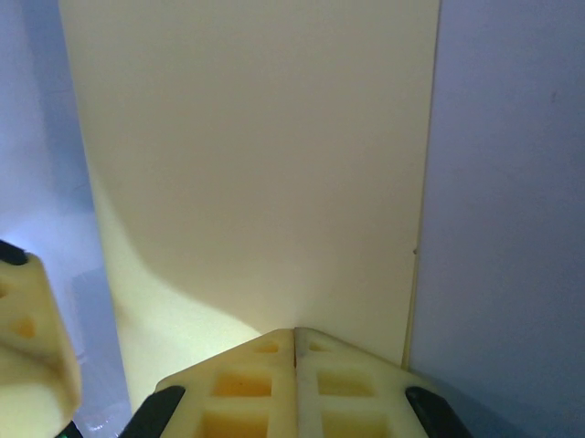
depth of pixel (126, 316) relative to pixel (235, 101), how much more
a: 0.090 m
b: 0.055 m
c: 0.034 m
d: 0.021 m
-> a
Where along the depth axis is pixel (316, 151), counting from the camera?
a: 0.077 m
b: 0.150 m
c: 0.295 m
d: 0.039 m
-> a
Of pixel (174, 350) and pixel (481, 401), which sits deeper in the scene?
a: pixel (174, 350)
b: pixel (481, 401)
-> a
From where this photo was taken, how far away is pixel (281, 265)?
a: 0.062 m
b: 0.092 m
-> b
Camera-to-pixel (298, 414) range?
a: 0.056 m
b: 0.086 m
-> a
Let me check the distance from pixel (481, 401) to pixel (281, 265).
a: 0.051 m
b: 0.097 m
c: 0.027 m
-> a
